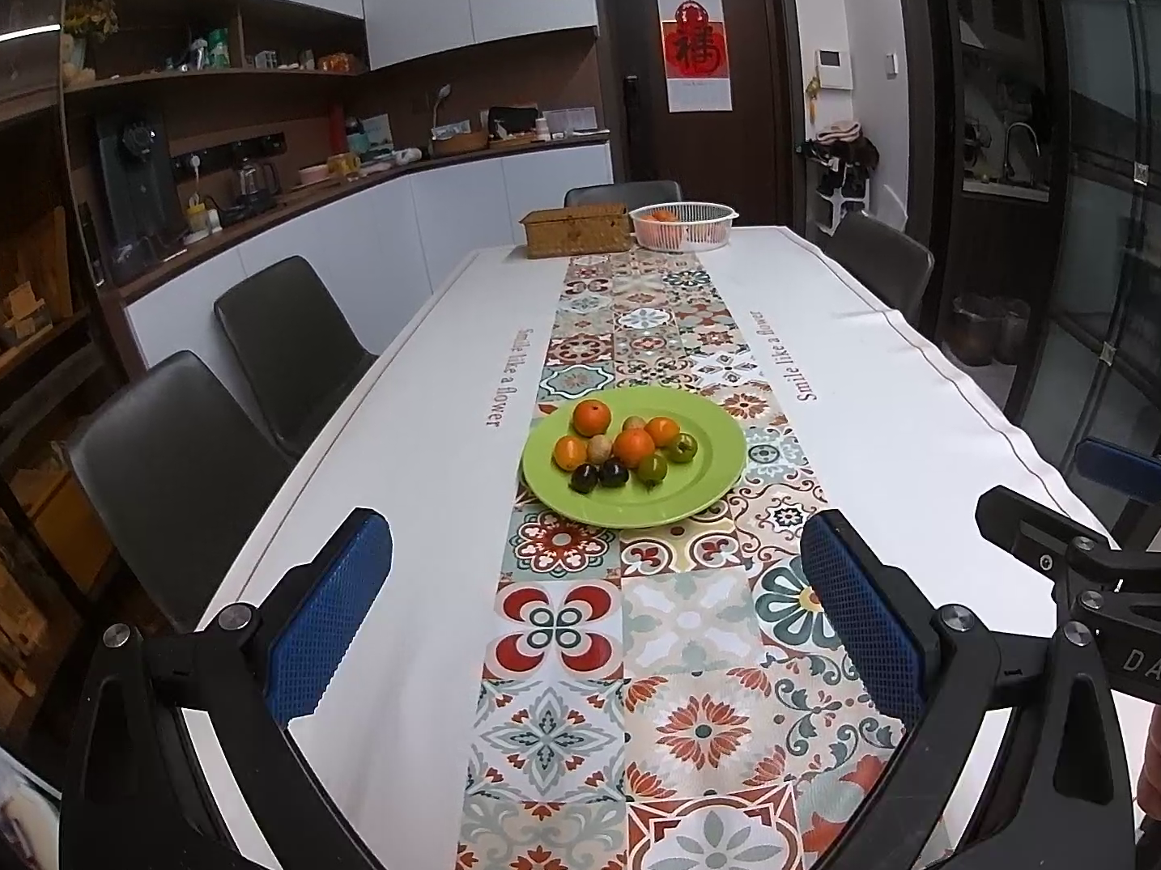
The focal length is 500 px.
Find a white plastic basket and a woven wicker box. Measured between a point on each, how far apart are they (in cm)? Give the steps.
White plastic basket: at (698, 228), depth ≈ 107.8 cm
Woven wicker box: at (590, 228), depth ≈ 115.2 cm
Offset across the image ≈ 24.5 cm
Depth offset = 115.2 − 107.8 = 7.4 cm
Total distance = √(offset across the image² + depth offset²) = √(24.5² + 7.4²) = 25.6 cm
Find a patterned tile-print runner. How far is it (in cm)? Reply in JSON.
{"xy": [675, 710], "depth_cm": 26.2}
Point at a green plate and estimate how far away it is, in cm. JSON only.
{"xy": [698, 484], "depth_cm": 43.5}
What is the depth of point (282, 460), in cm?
83.3
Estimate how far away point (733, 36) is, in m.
2.044
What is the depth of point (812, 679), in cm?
26.3
